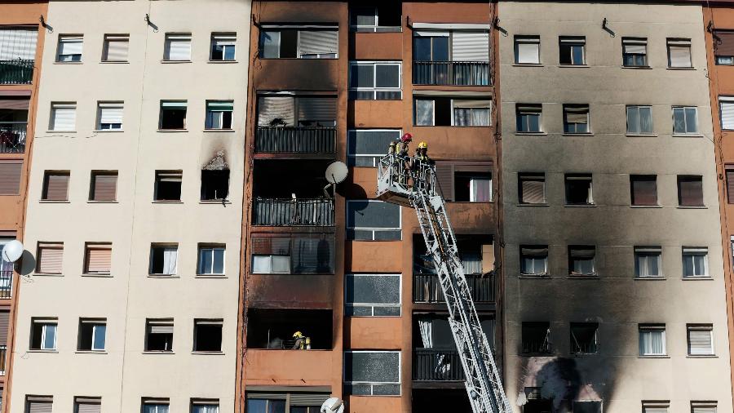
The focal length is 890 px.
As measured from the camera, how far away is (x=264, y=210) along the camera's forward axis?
3169cm

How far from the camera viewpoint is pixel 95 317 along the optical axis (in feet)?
101

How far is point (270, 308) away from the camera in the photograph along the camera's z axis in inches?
1208

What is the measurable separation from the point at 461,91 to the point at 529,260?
6.66 metres

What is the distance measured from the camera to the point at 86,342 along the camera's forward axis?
30.9 meters

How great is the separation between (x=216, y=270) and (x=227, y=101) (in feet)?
20.4

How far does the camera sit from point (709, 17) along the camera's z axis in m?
33.3

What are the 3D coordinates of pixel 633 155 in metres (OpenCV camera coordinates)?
(9.48, -1.82, 31.84)

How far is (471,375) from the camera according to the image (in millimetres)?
26312

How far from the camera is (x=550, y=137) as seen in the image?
3189 cm

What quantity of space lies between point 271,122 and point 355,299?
713cm

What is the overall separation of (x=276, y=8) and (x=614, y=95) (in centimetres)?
1285

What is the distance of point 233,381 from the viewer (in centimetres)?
3016

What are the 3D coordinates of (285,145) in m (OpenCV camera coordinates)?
(-2.94, -2.18, 32.06)

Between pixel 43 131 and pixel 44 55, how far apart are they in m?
2.99

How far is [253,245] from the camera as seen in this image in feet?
103

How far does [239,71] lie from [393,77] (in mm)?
5656

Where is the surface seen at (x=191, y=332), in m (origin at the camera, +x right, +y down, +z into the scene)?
(-6.00, 4.30, 30.50)
